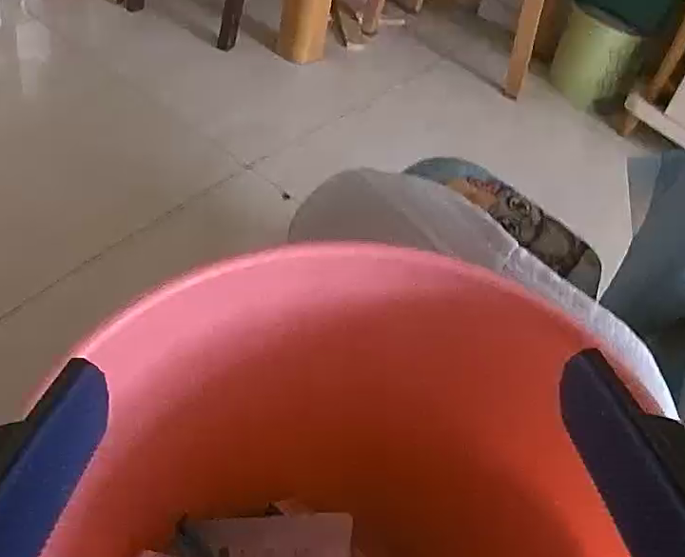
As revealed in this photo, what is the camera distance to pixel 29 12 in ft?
4.064

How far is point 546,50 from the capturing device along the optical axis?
58.45 inches

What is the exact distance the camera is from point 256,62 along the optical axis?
48.51 inches

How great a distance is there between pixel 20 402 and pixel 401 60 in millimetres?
1152

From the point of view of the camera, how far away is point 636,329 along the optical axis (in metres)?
0.359

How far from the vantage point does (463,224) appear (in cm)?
27.5

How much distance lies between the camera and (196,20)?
131.5 cm

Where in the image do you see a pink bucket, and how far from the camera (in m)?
[342, 340], 0.214 m

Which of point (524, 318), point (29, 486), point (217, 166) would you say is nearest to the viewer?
point (29, 486)

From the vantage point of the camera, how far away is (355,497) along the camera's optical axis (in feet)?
0.966

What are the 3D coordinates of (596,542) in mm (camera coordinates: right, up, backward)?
(96, -104, -193)

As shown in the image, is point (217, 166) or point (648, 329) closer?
point (648, 329)

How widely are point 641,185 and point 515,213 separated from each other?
0.490 ft

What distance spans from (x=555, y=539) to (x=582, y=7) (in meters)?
1.432

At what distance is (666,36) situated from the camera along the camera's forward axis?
46.87 inches

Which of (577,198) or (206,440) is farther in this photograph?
(577,198)

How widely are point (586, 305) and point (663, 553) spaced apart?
19.6cm

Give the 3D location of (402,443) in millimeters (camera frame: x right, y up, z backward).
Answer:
(27, -74, -253)
